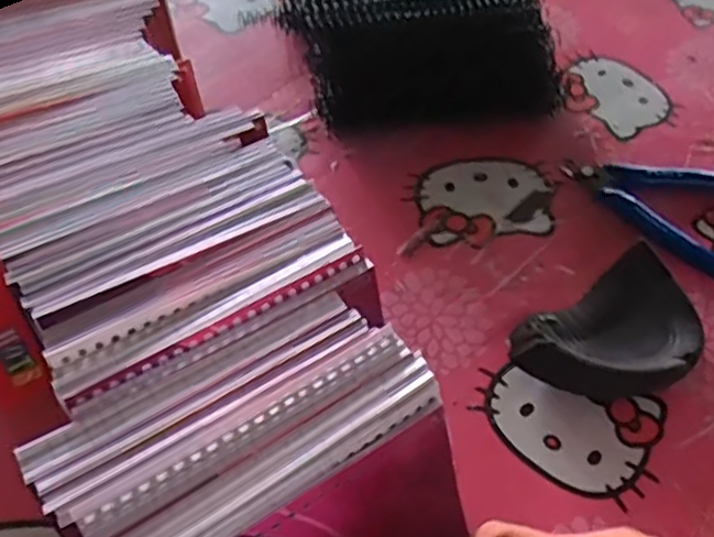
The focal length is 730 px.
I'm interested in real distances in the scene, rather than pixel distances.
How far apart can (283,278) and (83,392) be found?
8.7cm

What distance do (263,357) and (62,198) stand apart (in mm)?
128

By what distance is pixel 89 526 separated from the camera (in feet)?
0.802

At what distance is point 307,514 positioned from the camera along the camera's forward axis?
262mm

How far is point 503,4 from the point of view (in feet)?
1.521

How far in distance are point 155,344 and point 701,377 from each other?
0.271 metres

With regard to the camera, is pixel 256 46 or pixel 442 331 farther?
pixel 256 46

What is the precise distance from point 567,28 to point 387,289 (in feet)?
0.962

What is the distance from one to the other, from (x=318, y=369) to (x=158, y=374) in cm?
6.0

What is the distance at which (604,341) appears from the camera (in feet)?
1.210

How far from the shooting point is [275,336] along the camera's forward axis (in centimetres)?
29.1

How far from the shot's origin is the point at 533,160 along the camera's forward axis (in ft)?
1.514

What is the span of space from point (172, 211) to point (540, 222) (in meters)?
0.216

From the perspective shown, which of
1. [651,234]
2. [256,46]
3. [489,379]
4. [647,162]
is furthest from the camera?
[256,46]

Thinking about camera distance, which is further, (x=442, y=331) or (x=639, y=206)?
(x=639, y=206)

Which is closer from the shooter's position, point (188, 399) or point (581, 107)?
point (188, 399)

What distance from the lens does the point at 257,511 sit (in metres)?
0.251

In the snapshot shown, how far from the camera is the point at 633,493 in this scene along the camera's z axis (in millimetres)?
333

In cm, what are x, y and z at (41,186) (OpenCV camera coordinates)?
(-14.4, -3.8, 33.9)

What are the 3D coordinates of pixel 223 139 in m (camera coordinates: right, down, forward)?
(-0.065, -0.064, 0.360)

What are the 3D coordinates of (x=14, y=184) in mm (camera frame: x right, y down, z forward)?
(-156, -39, 339)

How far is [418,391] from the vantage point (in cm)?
27.9

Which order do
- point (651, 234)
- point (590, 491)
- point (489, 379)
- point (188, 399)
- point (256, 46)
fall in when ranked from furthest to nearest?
point (256, 46)
point (651, 234)
point (489, 379)
point (590, 491)
point (188, 399)
